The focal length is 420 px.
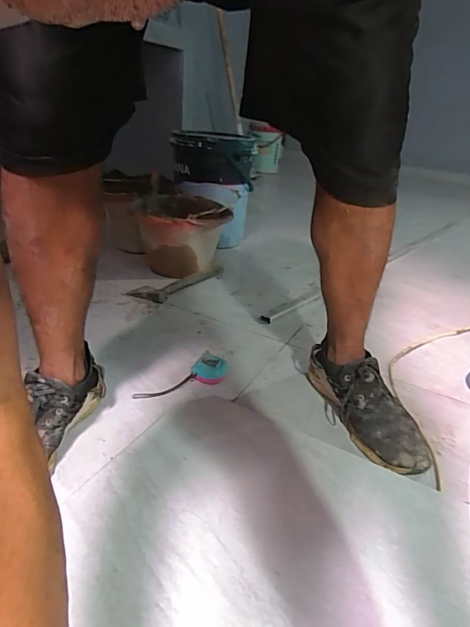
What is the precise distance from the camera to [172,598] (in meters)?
0.453

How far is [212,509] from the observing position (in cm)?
55.2

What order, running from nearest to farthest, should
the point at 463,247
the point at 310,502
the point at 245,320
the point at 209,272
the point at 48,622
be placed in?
the point at 48,622, the point at 310,502, the point at 245,320, the point at 209,272, the point at 463,247

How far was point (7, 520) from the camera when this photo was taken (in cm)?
23.7

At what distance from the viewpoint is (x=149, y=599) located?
1.475 ft

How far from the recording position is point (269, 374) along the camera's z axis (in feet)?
2.896

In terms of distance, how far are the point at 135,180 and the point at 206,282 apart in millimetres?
497

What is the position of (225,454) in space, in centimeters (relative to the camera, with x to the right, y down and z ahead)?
(-1.4, 21.4, 64.4)

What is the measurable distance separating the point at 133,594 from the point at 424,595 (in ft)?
1.046

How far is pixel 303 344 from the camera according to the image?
1.008 meters

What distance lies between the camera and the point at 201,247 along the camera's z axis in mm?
1280

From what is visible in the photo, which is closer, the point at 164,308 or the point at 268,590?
the point at 268,590

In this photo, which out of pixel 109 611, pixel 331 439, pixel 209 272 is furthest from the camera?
pixel 209 272

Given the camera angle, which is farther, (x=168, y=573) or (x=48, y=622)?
(x=168, y=573)

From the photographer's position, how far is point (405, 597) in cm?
46.7

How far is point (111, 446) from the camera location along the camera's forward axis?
2.156 ft

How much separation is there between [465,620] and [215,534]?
282mm

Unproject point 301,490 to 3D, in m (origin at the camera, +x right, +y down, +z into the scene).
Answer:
(0.092, 0.246, 0.589)

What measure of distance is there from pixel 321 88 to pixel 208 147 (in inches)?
38.82

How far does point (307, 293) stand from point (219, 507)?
0.826m

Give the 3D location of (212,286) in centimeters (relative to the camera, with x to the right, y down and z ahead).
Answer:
(-6.8, -7.9, 125.2)

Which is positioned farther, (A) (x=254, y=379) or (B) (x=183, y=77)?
(B) (x=183, y=77)

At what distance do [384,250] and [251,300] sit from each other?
1.980ft
